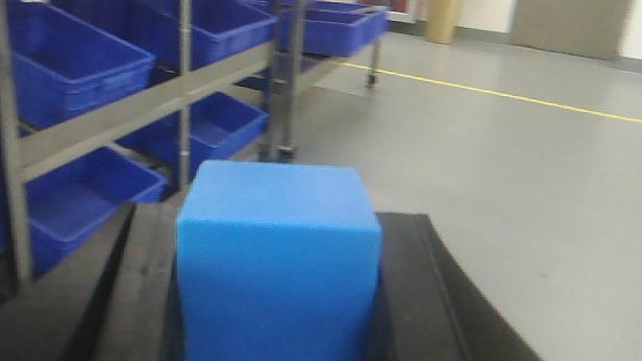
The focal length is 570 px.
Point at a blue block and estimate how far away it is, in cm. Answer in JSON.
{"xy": [278, 241], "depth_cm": 9.1}
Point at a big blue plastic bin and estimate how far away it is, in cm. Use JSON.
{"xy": [75, 197], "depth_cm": 175.0}
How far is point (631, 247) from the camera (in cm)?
233.9
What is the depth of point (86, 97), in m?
1.345
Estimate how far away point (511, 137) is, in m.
3.390
